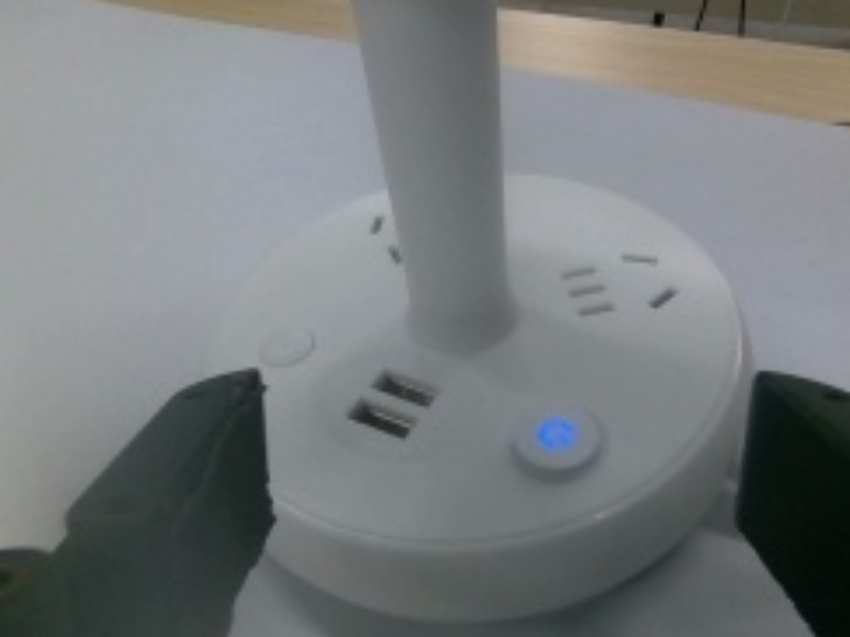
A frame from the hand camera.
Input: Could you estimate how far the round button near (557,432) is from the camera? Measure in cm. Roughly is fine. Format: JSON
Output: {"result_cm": 13}
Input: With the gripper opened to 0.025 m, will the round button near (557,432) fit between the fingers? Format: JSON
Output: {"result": true}
